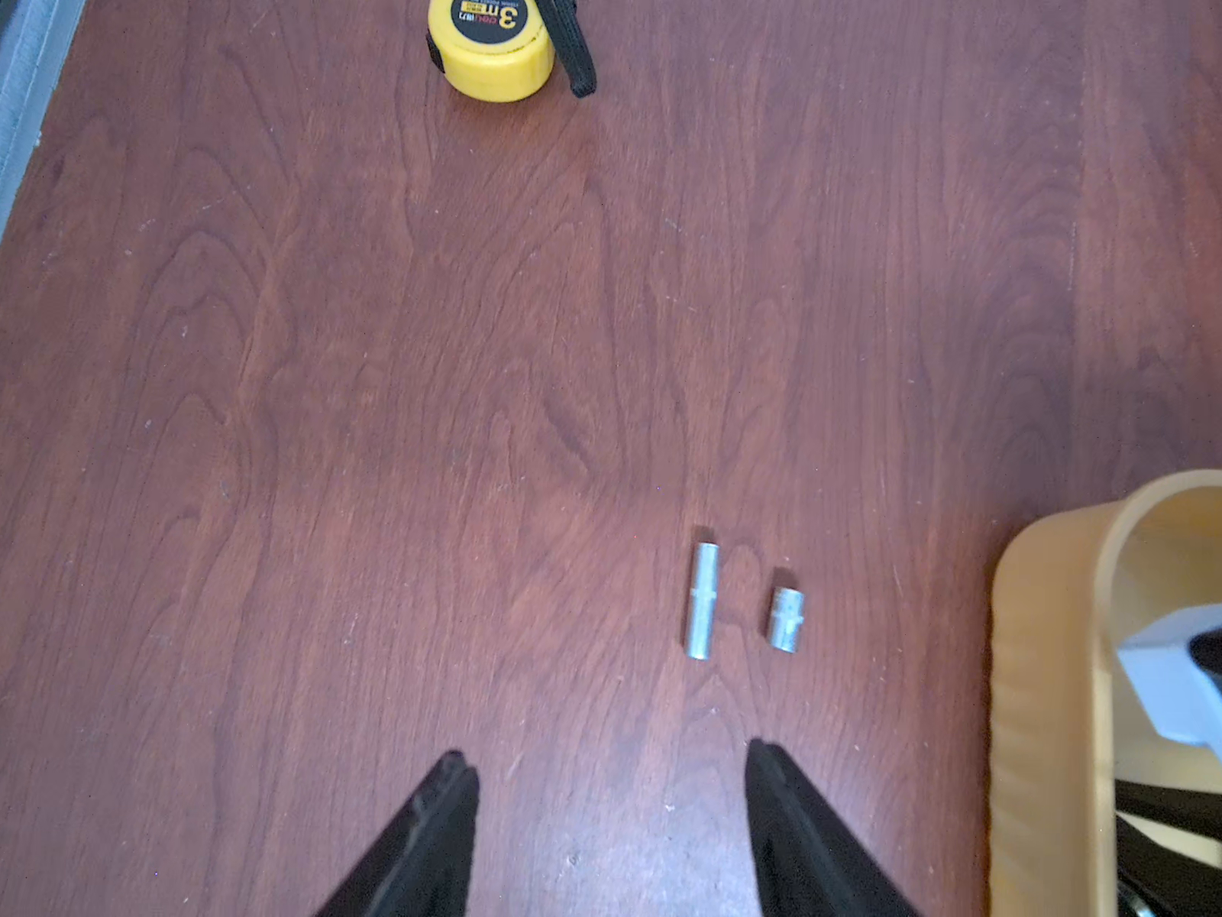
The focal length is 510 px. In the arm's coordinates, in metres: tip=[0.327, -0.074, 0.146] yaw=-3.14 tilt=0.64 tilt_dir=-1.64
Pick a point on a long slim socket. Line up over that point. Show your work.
Long slim socket: at (706, 552)
Spot straight below the gripper: (603, 637)
Offset right in the picture: about 0.045 m
Offset up in the picture: about 0.035 m
Picture right, in the arm's axes = (cos(yaw), sin(yaw)) = (cos(-3.14), sin(-3.14)) = (-1.000, -0.002)
Picture up, in the arm's axes = (-sin(yaw), cos(yaw)) = (0.002, -1.000)
Move = offset right * picture right + offset up * picture up = 0.045 * (-1.000, -0.002) + 0.035 * (0.002, -1.000) = (-0.045, -0.035) m
New position = tip + move = (0.327, -0.074) + (-0.045, -0.035) = (0.282, -0.109) m
Length of the move = sqrt((-0.045)^2 + (-0.035)^2) = 0.057 m
Lined up already (within 0.02 m)? 0.057 >= 0.02, so no
